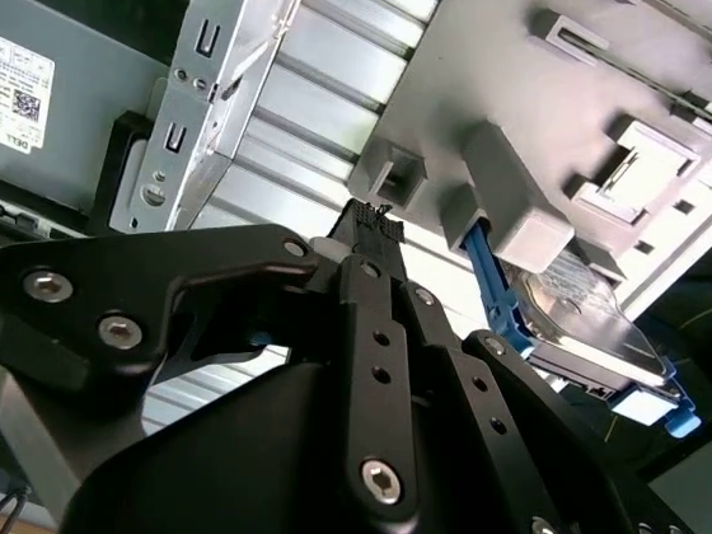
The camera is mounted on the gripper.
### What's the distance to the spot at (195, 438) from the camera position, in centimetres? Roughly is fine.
Estimated at 7 centimetres.

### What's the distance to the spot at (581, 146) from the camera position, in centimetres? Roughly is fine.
Estimated at 35 centimetres.

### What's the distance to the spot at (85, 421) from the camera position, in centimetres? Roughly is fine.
Estimated at 7 centimetres.

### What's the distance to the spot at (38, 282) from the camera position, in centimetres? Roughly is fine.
Estimated at 7 centimetres.

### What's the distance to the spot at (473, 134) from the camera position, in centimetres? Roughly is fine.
Estimated at 35 centimetres.

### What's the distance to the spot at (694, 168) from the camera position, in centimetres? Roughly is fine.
Estimated at 35 centimetres.

